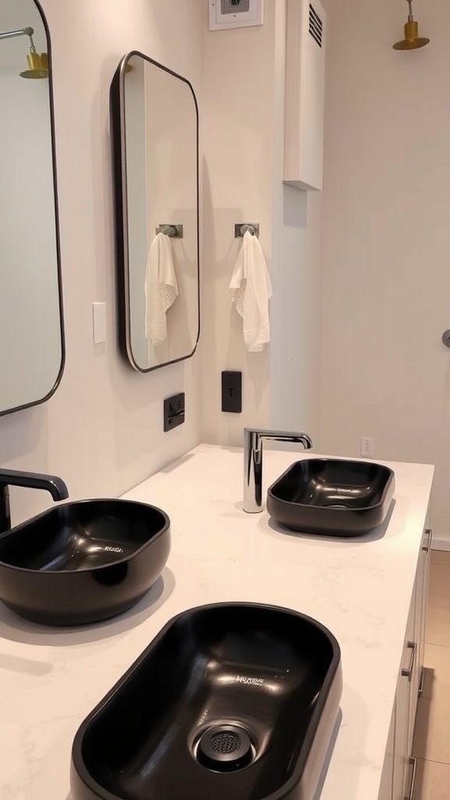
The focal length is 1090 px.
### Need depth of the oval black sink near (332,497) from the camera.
Measured from the camera, the oval black sink near (332,497) is 315.2 cm away.

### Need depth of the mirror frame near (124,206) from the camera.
Measured from the camera, the mirror frame near (124,206) is 293.2 cm away.

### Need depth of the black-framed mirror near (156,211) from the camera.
Measured from the camera, the black-framed mirror near (156,211) is 315.8 cm away.

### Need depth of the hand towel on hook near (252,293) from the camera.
Measured from the camera, the hand towel on hook near (252,293) is 348.5 cm away.

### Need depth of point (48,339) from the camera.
Measured from the camera, point (48,339) is 264.5 cm away.

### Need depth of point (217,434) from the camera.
Measured from the camera, point (217,434) is 368.1 cm away.

